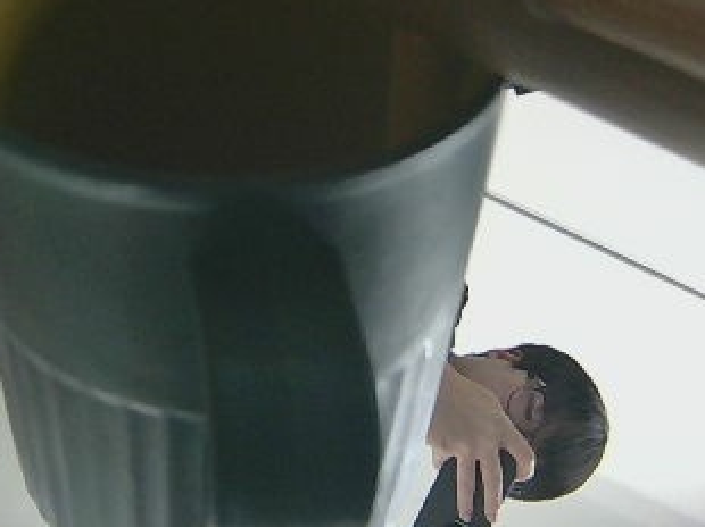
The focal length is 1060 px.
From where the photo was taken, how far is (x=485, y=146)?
0.125 m

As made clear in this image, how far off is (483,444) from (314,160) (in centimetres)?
98.6

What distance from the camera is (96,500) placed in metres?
0.142

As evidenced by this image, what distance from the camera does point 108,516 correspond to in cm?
14.3

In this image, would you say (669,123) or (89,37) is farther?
(89,37)

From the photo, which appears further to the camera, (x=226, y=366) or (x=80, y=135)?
(x=80, y=135)

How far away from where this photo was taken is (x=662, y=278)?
8.558 feet

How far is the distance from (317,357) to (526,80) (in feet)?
0.140

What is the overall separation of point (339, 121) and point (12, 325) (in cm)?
5.4

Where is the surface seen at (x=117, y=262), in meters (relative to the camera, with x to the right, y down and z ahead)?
(-0.025, 0.000, 0.110)

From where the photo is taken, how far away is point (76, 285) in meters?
0.114

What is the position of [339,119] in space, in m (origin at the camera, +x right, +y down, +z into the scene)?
(-0.002, -0.021, 0.151)

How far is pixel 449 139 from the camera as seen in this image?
11.6 cm

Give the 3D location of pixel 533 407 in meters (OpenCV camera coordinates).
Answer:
(0.227, 0.182, 1.414)

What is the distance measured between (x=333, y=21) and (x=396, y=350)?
1.84 inches

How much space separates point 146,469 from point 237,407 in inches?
1.40

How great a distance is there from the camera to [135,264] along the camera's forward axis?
10.9 centimetres

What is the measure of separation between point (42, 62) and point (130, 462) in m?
0.061

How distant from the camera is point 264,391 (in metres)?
0.102

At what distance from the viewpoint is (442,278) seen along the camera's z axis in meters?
0.132
